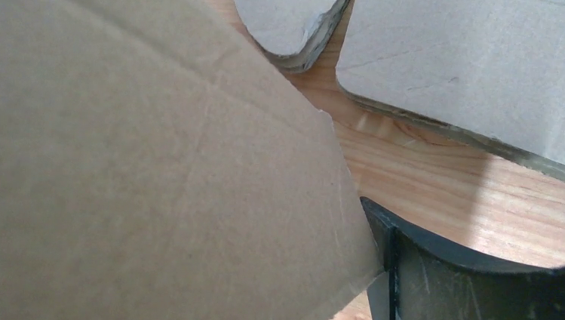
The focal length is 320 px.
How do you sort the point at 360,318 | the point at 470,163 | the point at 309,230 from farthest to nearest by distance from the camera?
1. the point at 360,318
2. the point at 470,163
3. the point at 309,230

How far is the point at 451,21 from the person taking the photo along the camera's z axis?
0.399ft

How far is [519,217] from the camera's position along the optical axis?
0.131 m

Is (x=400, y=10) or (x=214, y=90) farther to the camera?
(x=400, y=10)

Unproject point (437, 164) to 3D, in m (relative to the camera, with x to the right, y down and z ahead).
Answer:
(0.067, 0.002, 0.141)

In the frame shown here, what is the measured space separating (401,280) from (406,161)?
0.224 feet

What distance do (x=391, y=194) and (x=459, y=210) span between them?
0.092ft

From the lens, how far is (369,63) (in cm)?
12.6

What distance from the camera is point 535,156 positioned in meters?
0.102

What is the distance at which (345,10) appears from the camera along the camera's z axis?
14.8 centimetres

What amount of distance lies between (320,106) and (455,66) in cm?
6.0

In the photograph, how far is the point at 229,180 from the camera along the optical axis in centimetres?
6.7

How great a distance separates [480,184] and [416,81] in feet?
0.178

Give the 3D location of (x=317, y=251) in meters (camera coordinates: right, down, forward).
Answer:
(0.009, 0.024, 0.086)

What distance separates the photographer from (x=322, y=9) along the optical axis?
13.5 cm

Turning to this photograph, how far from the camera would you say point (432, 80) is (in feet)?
0.383

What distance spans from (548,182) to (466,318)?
0.327 ft

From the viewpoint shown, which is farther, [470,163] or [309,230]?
[470,163]

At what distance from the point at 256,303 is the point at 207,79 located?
47 mm

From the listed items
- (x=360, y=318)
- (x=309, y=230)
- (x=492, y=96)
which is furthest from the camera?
(x=360, y=318)

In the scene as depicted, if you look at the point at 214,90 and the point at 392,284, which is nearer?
the point at 214,90

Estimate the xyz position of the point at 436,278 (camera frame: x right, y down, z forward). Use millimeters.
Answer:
(33, 25, 70)

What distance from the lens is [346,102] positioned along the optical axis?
15.2 centimetres
